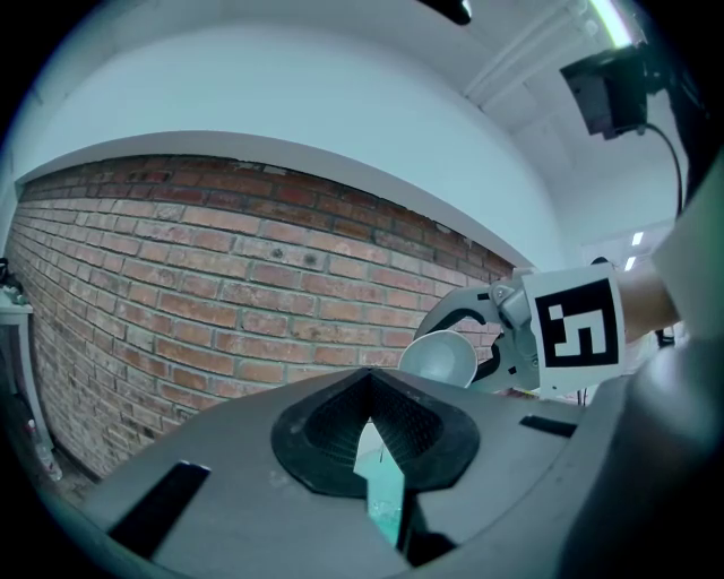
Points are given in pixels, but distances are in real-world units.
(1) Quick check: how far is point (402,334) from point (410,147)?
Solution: The distance is about 0.548 m.
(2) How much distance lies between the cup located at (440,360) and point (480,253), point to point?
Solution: Somewhere around 0.693 m.
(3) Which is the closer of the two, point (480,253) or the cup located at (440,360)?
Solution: The cup located at (440,360) is closer.
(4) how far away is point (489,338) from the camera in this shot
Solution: About 0.635 m from the camera.
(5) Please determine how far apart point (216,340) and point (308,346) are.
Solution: Somewhere around 0.218 m.
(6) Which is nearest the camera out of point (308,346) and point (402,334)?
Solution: point (308,346)
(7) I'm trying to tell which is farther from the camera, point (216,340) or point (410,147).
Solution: The more distant is point (410,147).
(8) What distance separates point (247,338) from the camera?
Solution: The depth is 0.334 m.
